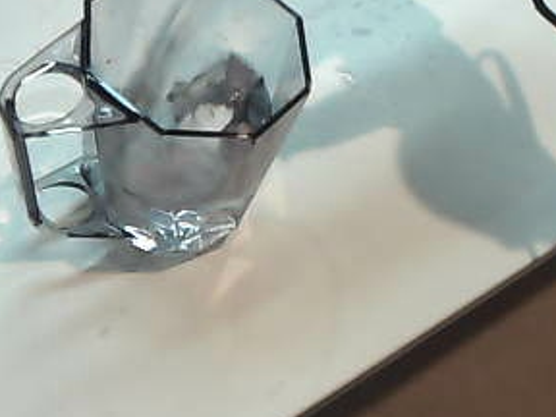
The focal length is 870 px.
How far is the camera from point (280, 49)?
1.098ft

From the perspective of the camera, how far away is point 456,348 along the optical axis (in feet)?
3.506

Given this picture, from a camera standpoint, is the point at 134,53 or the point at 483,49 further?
the point at 483,49

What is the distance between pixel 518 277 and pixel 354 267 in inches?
3.34

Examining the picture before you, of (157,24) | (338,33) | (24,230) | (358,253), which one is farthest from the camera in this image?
(338,33)

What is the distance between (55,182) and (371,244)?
144 millimetres

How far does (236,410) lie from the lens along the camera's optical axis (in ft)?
1.158

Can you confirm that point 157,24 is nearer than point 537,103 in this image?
Yes

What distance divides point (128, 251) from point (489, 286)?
0.168m

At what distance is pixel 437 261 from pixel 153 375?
0.144 m

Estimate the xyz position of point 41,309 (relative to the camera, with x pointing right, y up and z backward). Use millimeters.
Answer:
(-95, -41, -356)

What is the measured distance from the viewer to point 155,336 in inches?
14.21

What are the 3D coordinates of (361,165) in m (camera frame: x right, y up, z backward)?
(0.041, 0.021, -0.428)

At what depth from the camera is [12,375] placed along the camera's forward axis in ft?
1.118

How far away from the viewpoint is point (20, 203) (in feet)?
1.240

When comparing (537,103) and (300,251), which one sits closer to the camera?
(300,251)

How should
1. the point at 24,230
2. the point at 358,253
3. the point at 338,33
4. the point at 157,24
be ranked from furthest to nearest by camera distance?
the point at 338,33 > the point at 358,253 > the point at 24,230 > the point at 157,24

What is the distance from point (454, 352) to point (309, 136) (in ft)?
2.296

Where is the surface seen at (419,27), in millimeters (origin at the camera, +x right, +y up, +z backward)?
(79, 100, -484)

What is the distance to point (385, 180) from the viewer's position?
427mm

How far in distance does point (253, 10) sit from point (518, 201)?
18.0 cm

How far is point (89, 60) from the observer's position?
0.997 feet

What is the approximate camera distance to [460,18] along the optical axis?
1.625 ft
